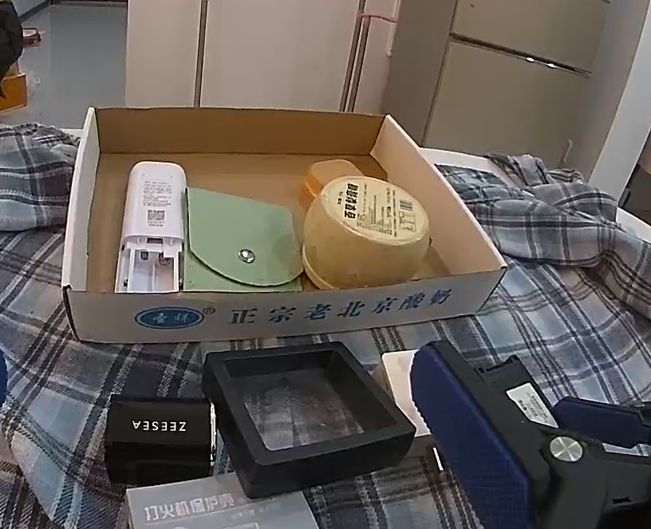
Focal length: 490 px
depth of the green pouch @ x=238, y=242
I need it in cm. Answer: 28 cm.
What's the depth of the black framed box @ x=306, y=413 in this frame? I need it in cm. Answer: 22 cm.
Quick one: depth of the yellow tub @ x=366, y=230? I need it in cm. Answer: 26 cm.
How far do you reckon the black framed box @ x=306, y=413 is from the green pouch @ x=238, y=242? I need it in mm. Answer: 110 mm.
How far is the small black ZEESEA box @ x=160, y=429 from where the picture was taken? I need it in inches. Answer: 7 in.
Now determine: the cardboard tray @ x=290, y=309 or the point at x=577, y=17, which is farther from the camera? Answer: The point at x=577, y=17.
